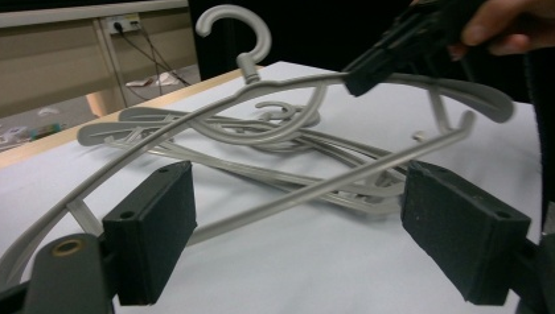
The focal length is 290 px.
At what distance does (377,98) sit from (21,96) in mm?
1525

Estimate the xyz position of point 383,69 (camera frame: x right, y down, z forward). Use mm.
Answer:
(90, -75, 244)

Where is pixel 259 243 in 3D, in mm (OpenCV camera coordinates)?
(-15, 71, 237)

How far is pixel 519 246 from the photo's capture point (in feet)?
0.215

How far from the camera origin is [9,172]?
32.3cm

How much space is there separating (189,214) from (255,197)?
194mm

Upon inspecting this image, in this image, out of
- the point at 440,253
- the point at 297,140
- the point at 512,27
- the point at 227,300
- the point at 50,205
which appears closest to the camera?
the point at 440,253

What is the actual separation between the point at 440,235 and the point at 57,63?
167.6 cm

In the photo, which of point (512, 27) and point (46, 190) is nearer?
point (512, 27)

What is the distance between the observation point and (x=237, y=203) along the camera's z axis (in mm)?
277

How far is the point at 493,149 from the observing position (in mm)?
354

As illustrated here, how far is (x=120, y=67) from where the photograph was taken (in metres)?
1.466

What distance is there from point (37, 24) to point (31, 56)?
138 mm

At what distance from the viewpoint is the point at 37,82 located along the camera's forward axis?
128.0cm

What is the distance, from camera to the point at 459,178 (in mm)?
84

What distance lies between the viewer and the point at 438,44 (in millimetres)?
215

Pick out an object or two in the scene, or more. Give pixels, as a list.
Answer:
- raised hanger (194, 123)

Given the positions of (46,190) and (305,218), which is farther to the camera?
(46,190)
